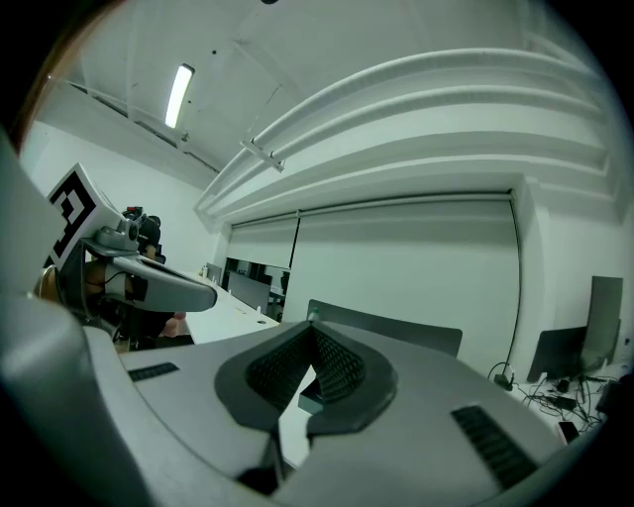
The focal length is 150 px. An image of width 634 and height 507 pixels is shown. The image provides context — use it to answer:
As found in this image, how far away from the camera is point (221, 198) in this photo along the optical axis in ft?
6.631

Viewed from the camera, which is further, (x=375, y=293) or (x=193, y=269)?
(x=193, y=269)

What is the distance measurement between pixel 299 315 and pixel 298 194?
1.113 meters

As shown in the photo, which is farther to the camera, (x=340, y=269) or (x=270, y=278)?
(x=270, y=278)

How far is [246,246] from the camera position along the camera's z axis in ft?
6.918

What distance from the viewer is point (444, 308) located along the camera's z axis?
672mm

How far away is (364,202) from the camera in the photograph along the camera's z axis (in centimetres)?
113.6

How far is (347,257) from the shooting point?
44.77 inches

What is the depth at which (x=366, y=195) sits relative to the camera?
1.078 meters

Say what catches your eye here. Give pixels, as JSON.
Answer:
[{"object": "container", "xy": [308, 397]}]

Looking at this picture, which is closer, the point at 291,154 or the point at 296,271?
the point at 291,154

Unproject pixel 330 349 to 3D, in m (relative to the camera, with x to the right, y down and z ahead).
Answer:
(0.009, 0.062, 0.082)

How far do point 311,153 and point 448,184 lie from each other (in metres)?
1.118

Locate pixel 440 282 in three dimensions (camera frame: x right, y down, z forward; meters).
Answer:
(0.740, 0.193, 0.722)

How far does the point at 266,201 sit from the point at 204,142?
234.0cm

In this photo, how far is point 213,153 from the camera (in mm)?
2495

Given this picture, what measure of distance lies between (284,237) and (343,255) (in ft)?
2.491

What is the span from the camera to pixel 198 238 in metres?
2.589
